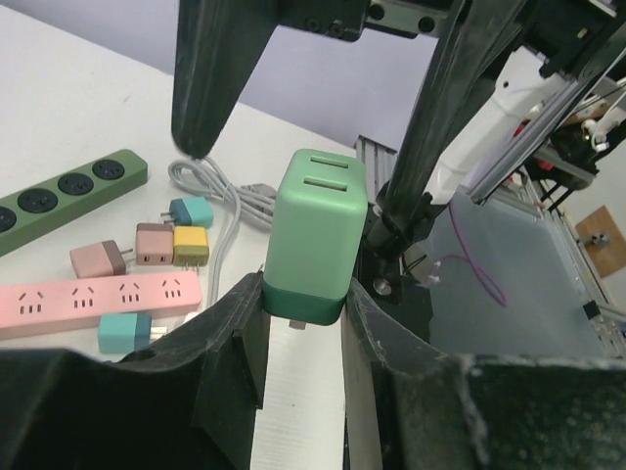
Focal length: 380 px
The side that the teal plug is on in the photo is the left.
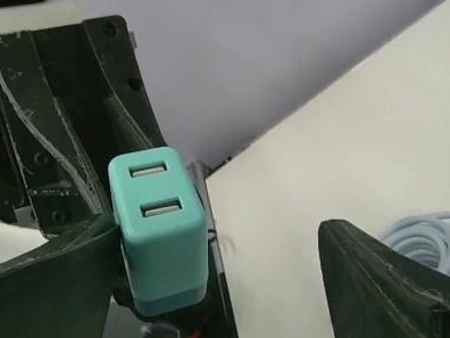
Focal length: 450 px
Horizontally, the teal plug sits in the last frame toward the left.
